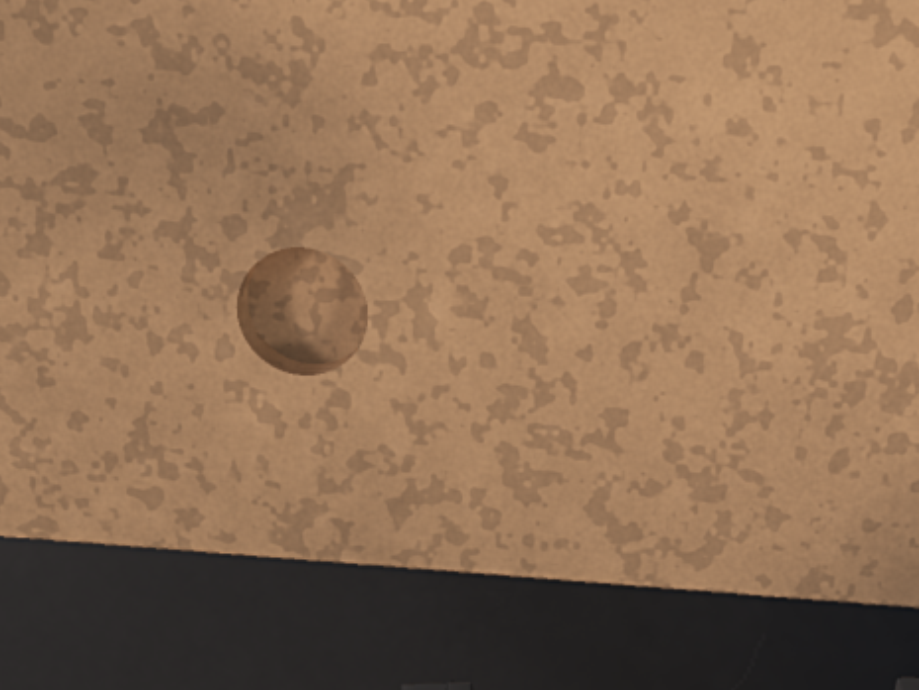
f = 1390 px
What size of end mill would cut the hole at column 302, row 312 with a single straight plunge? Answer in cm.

1.8 cm

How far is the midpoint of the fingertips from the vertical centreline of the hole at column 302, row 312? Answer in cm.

5.3 cm

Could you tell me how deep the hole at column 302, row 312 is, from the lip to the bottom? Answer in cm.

0.5 cm

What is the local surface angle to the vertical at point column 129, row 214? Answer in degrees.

90 deg

